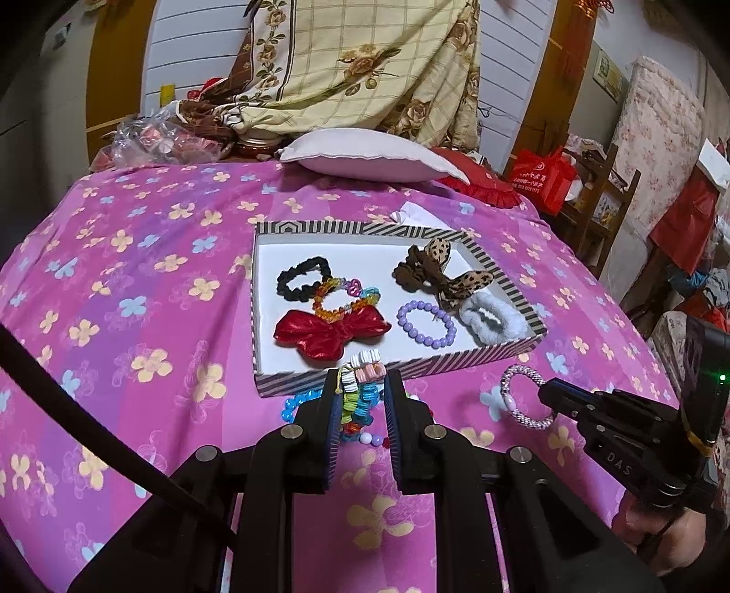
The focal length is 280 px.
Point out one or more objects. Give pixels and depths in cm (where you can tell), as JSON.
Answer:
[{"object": "black scrunchie", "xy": [304, 278], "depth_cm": 32.2}, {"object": "red bow", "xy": [331, 333], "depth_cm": 24.7}, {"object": "pillow", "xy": [370, 155], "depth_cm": 49.2}, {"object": "white fluffy scrunchie", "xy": [493, 319]}, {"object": "rainbow bracelet", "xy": [342, 297]}, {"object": "multicoloured bead bracelet", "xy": [363, 394]}]

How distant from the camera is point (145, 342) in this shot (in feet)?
0.697

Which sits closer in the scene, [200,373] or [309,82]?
[200,373]

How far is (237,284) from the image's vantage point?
0.930 ft

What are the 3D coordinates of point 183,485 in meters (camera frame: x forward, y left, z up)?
(0.051, 0.048, -0.047)

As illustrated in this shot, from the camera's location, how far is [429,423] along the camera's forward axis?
8.4 cm

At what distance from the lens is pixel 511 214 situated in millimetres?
674

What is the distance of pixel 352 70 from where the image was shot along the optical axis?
2.297 ft

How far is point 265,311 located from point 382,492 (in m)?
0.201

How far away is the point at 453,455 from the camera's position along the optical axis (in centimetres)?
6.7

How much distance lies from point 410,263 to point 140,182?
0.637 meters

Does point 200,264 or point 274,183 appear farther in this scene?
point 274,183

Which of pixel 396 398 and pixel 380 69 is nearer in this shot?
pixel 396 398

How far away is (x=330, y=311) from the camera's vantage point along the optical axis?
279 mm

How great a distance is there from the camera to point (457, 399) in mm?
247

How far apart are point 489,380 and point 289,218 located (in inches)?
14.40

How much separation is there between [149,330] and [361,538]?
267 mm

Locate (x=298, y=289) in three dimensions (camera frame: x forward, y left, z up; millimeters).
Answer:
(290, 71, 18)
